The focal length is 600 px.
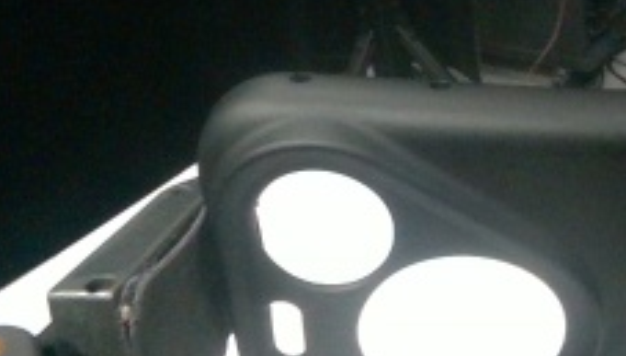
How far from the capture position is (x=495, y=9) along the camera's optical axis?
4.985 feet

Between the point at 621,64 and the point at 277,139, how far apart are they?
6.232 ft

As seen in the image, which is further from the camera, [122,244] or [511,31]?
[511,31]

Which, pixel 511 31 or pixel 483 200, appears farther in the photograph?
pixel 511 31

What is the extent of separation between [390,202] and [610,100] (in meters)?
0.03

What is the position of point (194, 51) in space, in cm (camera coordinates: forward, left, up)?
(134.7, 24.7, 27.3)

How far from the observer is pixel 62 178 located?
48.37 inches

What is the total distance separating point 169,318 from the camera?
3.12 inches

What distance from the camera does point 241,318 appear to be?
0.09 meters

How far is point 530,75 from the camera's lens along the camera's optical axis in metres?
1.69

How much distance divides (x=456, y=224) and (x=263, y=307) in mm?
31

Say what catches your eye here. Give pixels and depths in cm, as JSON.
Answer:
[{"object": "black phone case", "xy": [497, 299], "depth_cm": 7.8}]

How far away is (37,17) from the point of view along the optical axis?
43.68 inches

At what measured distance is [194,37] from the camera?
1333 mm

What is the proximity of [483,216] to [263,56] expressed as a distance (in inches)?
56.53

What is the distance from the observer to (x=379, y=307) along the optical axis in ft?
0.27

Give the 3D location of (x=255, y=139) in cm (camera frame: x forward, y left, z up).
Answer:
(7.6, 0.7, 0.5)

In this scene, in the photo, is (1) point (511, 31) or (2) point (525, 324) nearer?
(2) point (525, 324)
